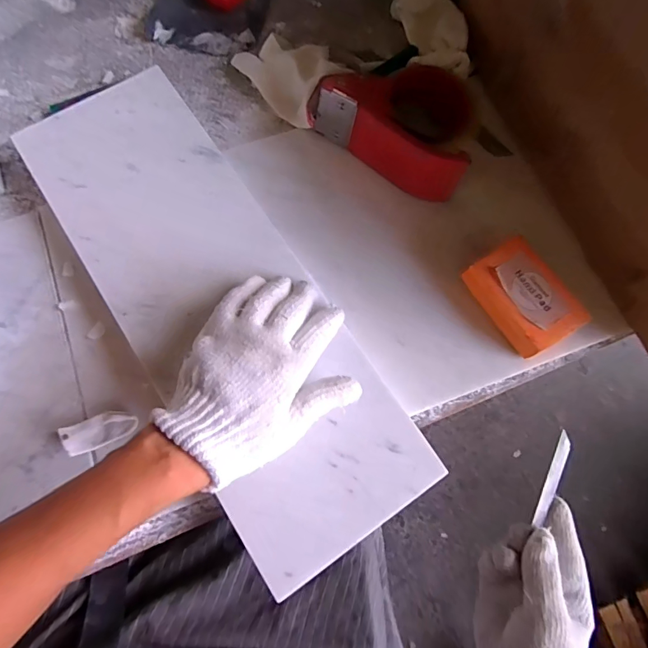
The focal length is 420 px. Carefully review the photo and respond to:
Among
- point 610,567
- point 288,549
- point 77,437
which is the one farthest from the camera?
point 610,567

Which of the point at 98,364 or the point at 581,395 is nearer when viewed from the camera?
the point at 98,364

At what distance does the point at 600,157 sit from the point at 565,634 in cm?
35.1

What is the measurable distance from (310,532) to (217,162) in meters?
0.32

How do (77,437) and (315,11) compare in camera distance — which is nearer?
(77,437)

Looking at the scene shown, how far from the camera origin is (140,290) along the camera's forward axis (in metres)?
0.35

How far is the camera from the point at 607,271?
15.37 inches

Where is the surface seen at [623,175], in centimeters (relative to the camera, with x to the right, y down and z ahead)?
(23.3, -11.6, 32.7)

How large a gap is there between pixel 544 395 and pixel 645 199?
894mm

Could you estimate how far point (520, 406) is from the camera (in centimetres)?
112.9

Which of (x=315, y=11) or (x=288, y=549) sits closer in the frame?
(x=288, y=549)

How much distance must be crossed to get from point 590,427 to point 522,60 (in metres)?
1.05

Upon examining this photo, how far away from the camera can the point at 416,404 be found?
0.36 m

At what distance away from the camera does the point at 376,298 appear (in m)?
0.39

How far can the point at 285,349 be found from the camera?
284 mm

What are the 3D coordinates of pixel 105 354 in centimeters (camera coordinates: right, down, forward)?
(-18.7, 2.6, 35.8)

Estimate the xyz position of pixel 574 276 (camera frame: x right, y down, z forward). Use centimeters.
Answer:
(23.4, -4.4, 39.3)

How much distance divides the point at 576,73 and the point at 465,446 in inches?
37.18

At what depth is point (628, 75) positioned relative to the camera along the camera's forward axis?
28.7 cm

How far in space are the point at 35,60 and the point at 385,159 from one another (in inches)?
15.85

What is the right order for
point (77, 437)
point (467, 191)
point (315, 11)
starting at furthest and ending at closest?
point (315, 11), point (467, 191), point (77, 437)

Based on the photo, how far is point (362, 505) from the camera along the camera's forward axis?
0.31 meters

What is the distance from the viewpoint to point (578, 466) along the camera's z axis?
111.0cm
